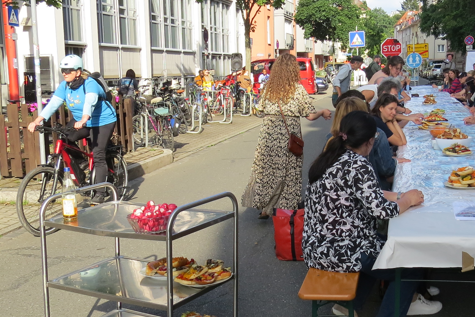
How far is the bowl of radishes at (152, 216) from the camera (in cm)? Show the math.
Opposite edges: (127, 217), (177, 206)
Actual size ≈ 28.0 cm
Apparent size = √((177 - 127)² + (217 - 206)²) = 51 px
Focal length ≈ 650 px
Distance = focal length · actual size / apparent size = 650 · 28.0 / 51 = 356.9 cm
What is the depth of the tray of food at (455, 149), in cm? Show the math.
Opposite edges: (442, 151), (471, 151)
Actual size ≈ 27.2 cm
Apparent size = 471 - 442 = 29 px
Distance = focal length · actual size / apparent size = 650 · 27.2 / 29 = 609.7 cm
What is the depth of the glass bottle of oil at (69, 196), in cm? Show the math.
Opposite edges: (67, 166), (70, 219)
Actual size ≈ 30.2 cm
Apparent size = √((70 - 67)² + (219 - 166)²) = 53 px
Distance = focal length · actual size / apparent size = 650 · 30.2 / 53 = 370.4 cm
